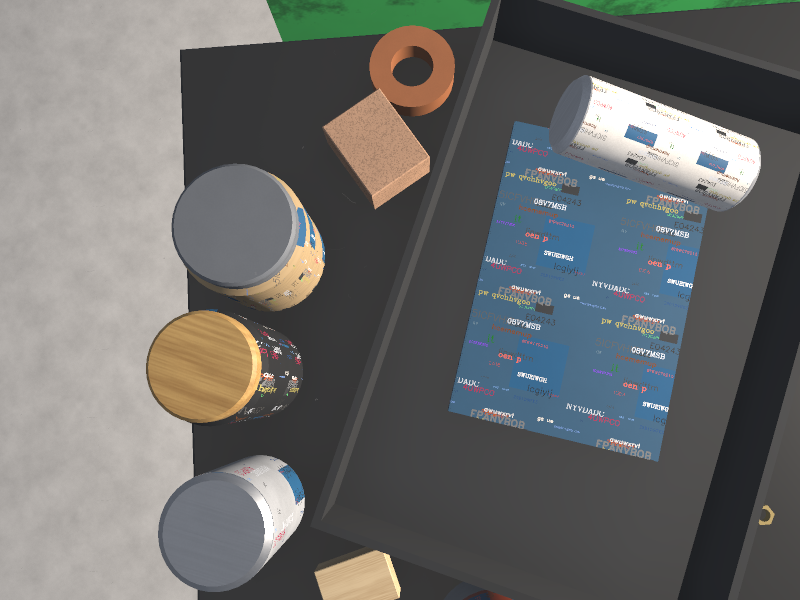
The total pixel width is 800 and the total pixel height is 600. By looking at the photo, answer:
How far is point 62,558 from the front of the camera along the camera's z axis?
1418 mm

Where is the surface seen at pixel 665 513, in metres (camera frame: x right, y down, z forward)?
(0.188, 0.152, 0.524)

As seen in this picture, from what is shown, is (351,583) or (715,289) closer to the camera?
(351,583)

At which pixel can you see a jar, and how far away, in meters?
[222,369], 0.398 meters

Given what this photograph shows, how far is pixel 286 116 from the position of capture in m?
0.57

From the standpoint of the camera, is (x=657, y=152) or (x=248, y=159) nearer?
(x=657, y=152)

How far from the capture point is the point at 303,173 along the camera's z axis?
22.22 inches

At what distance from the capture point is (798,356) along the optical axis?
0.46 meters

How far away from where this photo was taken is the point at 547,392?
20.57 inches

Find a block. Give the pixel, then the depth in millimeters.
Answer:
[358,577], 502 millimeters

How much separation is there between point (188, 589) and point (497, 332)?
112.7 centimetres

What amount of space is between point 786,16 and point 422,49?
283mm

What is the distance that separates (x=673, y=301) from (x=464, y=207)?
0.543 feet

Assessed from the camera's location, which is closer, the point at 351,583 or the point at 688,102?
the point at 351,583

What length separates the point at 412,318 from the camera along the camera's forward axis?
54.5cm

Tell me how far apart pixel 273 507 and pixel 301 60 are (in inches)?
13.42

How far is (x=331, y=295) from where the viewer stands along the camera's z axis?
552mm

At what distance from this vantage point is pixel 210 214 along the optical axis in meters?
0.44

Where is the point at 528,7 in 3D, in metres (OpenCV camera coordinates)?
(0.089, -0.202, 0.509)
